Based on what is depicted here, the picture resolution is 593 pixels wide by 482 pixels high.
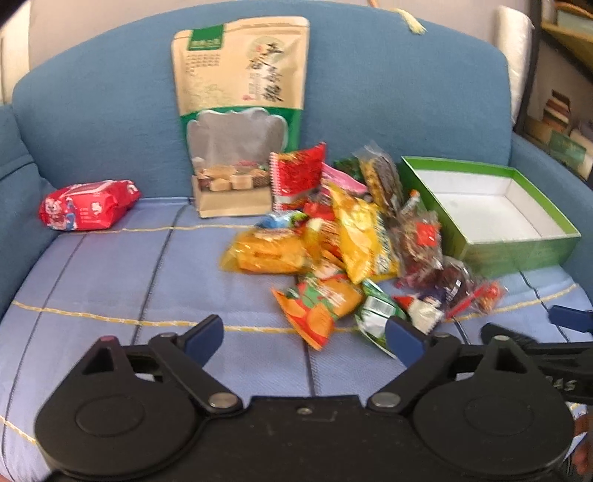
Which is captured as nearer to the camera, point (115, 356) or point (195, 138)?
point (115, 356)

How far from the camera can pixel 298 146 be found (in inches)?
15.79

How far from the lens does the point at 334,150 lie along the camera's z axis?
0.41 m

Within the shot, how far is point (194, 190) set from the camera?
0.38 m

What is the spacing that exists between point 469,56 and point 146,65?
56.7 centimetres

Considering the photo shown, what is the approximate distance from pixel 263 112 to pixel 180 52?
16.5cm

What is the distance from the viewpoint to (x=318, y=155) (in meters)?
0.38

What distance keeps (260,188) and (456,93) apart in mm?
385

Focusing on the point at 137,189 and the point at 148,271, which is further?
the point at 137,189

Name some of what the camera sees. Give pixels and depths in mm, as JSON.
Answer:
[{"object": "green box", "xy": [519, 252], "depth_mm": 281}, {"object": "light blue cover", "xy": [130, 278], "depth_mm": 275}, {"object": "tall beige pouch", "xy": [241, 111], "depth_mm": 314}, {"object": "blue backrest", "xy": [389, 93], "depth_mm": 375}, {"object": "red pack", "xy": [89, 210], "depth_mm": 315}]

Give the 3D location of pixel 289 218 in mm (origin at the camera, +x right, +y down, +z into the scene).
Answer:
(-20, -44, 334)

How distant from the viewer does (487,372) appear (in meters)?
0.06

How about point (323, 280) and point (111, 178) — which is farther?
point (111, 178)

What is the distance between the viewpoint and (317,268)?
10.87 inches

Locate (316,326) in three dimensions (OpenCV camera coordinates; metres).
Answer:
(0.010, 0.063, 0.240)

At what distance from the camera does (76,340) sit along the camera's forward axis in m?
0.20

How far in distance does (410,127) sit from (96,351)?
480 mm

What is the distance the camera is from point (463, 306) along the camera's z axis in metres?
0.25
